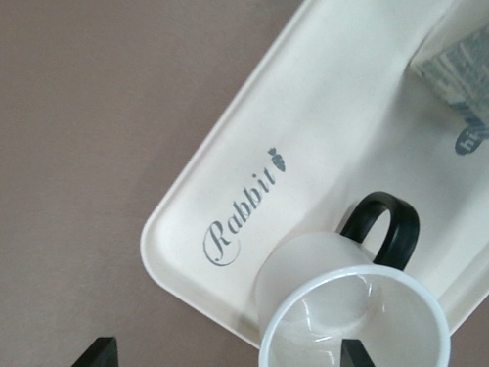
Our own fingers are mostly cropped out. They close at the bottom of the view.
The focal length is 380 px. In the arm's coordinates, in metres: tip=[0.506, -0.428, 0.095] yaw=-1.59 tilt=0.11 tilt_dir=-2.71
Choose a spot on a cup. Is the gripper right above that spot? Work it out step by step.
Cup: at (313, 364)
Going straight down, the gripper lands at: (230, 280)
Offset right in the image ~ 0.053 m
Offset up in the image ~ -0.052 m
Image right, in the arm's axes = (cos(yaw), sin(yaw)) = (cos(-1.59), sin(-1.59)) = (-0.019, -1.000)
Image up, in the arm's axes = (-sin(yaw), cos(yaw)) = (1.000, -0.019)
Move = offset right * image right + offset up * image up = 0.053 * (-0.019, -1.000) + (-0.052) * (1.000, -0.019) = (-0.053, -0.052) m
Target = tip + move = (0.506, -0.428) + (-0.053, -0.052) = (0.453, -0.480) m
Distance to move = sqrt((-0.053)**2 + (-0.052)**2) = 0.074 m
Lined up (within 0.02 m)? 0.074 >= 0.02, so no
